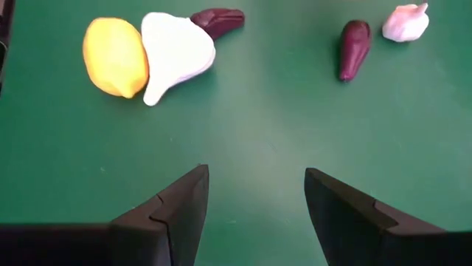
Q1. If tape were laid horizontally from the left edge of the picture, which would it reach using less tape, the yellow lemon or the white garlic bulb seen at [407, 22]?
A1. the yellow lemon

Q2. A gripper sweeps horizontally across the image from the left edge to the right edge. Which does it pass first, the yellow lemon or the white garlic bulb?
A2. the yellow lemon

